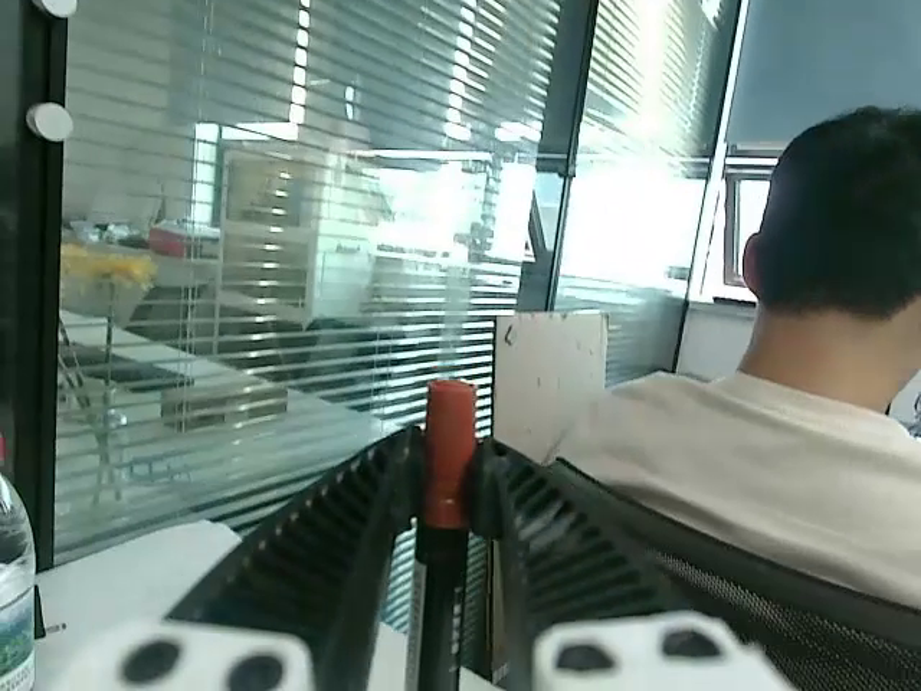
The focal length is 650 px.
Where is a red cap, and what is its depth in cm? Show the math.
Location: (448, 448)
Opposite edges: (449, 529), (452, 381)
Apparent span = √((452 − 449)² + (529 − 381)²) = 148 px
Physical span ≈ 3.0 cm
Distance from the camera = focal length × physical span ÷ apparent span = 650 × 3.0 ÷ 148 = 13.2 cm
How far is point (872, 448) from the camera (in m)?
0.497
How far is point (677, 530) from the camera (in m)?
0.493
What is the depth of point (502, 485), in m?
0.114
